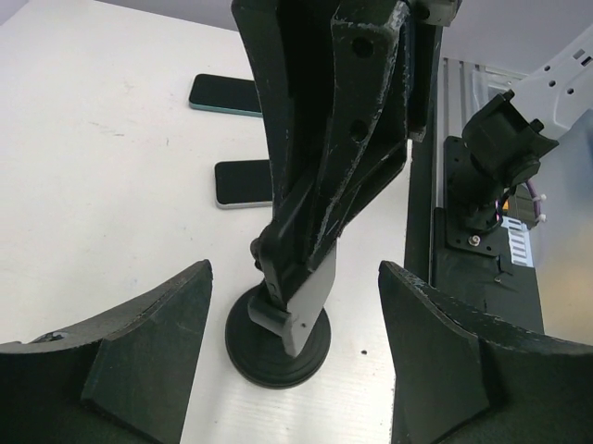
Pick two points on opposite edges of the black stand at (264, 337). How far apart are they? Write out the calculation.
Actual span ≈ 10.9 cm
Opposite edges: (226, 323), (323, 360)
Span in pixels = √((323 - 226)² + (360 - 323)²) = 104 px
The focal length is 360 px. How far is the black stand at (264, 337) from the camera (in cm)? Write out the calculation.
Depth = focal length · actual span / span in pixels = 360 · 10.9 / 104 = 37.7 cm
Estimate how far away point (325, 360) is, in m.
0.384
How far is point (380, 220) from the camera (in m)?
0.481
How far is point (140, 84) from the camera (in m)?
0.555
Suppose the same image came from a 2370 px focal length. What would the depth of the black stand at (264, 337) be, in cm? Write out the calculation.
Depth = focal length · actual span / span in pixels = 2370 · 10.9 / 104 = 248.4 cm
